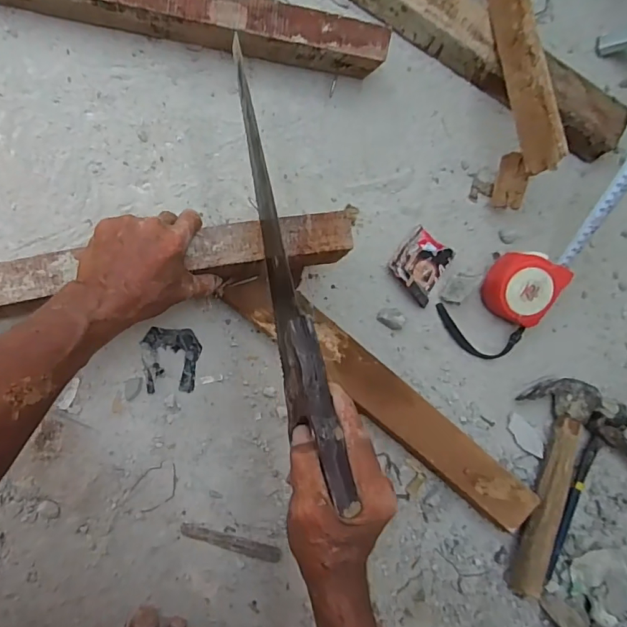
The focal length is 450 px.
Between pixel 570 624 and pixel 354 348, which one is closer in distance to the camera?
pixel 354 348

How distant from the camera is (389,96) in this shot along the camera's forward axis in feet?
1.958

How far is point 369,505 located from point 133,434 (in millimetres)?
264

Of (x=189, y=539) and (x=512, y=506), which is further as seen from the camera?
(x=512, y=506)

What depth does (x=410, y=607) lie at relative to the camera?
0.511 metres

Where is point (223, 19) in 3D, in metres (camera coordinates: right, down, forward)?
(-0.098, -0.307, 0.475)

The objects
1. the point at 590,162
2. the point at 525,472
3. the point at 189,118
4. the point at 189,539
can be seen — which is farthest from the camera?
the point at 590,162

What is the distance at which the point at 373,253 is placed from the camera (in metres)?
0.561

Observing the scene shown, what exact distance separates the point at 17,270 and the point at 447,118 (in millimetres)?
534

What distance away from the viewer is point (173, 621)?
17.11 inches

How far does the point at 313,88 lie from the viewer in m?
0.568

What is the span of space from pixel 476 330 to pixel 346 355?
0.189 metres

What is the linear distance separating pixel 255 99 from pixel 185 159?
11.3 centimetres

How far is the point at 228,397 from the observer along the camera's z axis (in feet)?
1.587

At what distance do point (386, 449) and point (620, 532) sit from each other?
1.077 ft

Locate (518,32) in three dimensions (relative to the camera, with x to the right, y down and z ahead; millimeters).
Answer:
(224, -316, 563)

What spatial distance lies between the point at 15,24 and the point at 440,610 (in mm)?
811

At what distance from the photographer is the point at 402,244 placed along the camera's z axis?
0.571m

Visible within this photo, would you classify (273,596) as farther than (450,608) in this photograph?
No

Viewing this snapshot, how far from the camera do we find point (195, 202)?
1.655ft

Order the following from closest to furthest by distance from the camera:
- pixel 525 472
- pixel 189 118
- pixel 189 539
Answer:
pixel 189 539
pixel 189 118
pixel 525 472

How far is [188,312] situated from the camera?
1.577ft

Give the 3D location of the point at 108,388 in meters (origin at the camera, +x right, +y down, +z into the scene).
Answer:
(-0.217, 0.079, 0.446)
